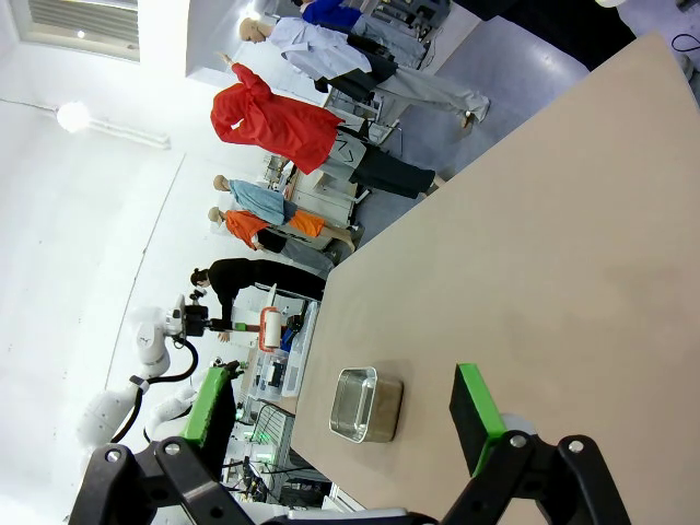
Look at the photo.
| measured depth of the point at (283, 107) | 2.08 metres |
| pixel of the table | (547, 264) |
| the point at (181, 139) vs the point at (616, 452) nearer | the point at (616, 452) |
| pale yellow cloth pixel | can't see any pale yellow cloth |
